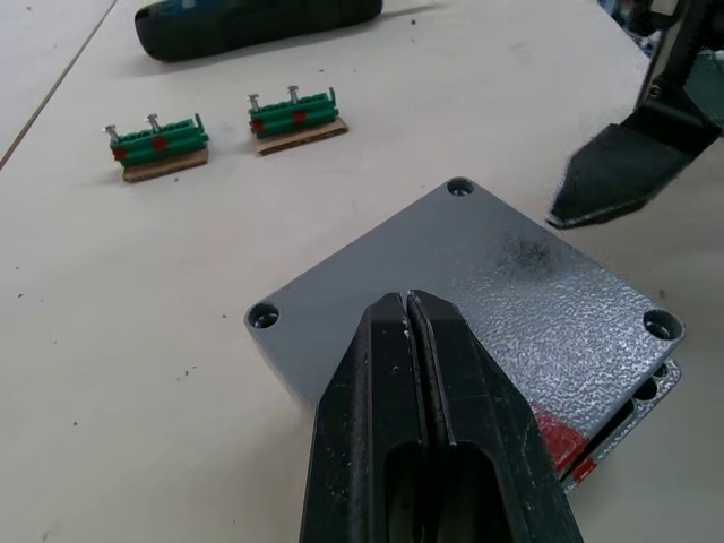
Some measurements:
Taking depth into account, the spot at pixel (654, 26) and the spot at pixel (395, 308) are 6 inches apart.
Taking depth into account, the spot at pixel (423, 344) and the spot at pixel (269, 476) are 3 inches apart.
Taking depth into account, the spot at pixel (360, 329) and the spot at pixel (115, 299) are 6 inches apart.
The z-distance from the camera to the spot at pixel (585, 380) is 4 inches.
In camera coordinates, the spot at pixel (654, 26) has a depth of 6 inches.
